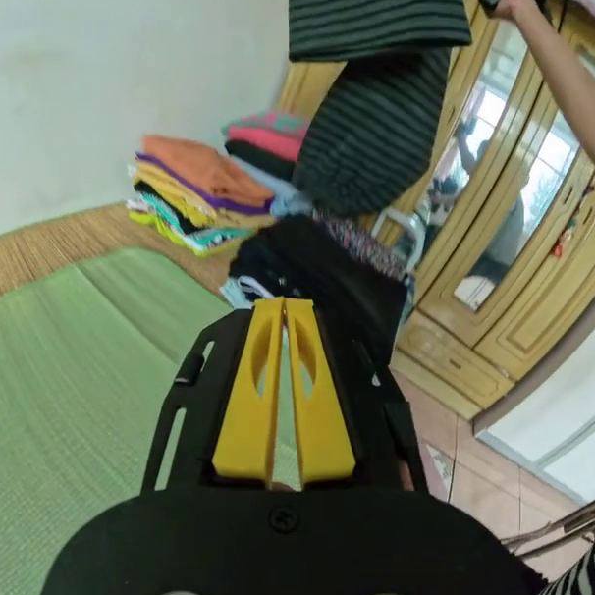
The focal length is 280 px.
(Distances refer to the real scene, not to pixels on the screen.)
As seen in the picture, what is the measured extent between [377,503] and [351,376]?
0.137 ft

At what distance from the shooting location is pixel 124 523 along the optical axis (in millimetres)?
38

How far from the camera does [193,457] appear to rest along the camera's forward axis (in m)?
0.059

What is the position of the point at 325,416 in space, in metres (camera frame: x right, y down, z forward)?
(0.008, 0.033, 0.073)

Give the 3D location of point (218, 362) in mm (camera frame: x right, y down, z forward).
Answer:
(-26, 21, 87)

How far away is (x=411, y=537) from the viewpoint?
40 mm

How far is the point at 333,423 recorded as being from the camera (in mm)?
71

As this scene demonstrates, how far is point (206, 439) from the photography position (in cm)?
6.4

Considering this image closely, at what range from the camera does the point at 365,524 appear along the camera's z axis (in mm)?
43

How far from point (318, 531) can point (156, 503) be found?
35 mm

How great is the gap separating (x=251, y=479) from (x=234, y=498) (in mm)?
11

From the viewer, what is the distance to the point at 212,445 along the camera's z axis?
63mm

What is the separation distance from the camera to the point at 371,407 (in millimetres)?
75

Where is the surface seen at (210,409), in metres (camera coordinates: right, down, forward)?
(-0.025, 0.032, 0.072)

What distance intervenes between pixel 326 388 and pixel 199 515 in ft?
0.166

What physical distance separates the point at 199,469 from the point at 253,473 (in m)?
0.013

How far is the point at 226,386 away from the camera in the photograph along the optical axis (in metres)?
0.079
